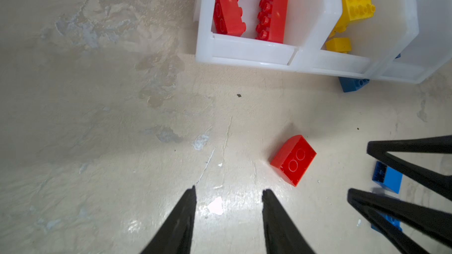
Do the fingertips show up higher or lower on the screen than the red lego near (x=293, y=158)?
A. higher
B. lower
B. lower

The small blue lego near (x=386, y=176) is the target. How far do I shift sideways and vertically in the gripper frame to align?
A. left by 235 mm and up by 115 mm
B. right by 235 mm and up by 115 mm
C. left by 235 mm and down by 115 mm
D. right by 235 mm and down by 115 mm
D. right by 235 mm and down by 115 mm

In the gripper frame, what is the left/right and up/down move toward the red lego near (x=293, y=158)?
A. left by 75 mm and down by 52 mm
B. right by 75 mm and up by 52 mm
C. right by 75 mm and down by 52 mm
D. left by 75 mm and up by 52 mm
C. right by 75 mm and down by 52 mm

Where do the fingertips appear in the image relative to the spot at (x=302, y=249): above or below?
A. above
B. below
A. above

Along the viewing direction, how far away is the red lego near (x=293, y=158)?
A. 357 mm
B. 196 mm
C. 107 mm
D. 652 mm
B. 196 mm

